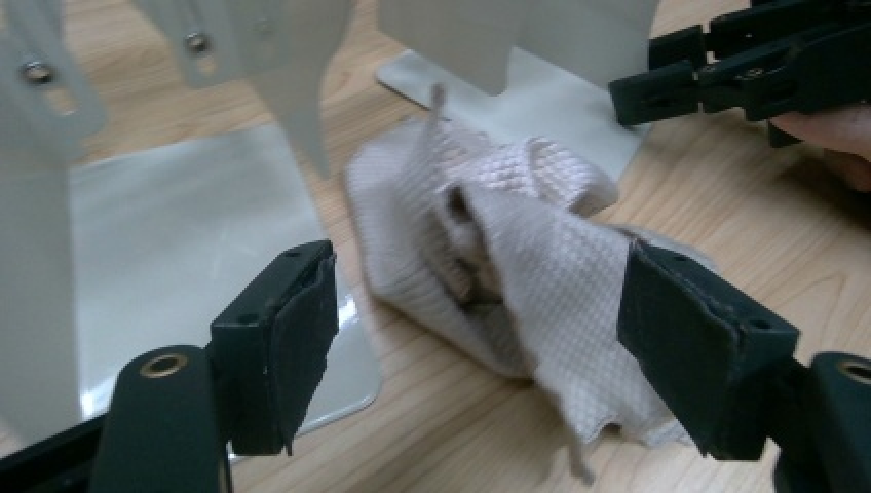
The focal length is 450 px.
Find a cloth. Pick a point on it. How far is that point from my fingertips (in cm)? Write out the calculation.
Where the fingertips would meet: pixel (473, 276), depth ≈ 11.4 cm
Cloth: pixel (473, 278), depth ≈ 14.4 cm
Ahead = object depth - fingertip depth = 14.4 - 11.4 = 3.0 cm
Right of the fingertips ≈ 0.3 cm
Down from the fingertips ≈ 0.3 cm
Total distance = √(ahead² + right² + down²) = √(3.0² + 0.3² + 0.3²) = 3.0 cm
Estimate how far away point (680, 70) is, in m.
0.204
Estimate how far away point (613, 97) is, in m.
0.226
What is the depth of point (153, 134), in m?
0.195
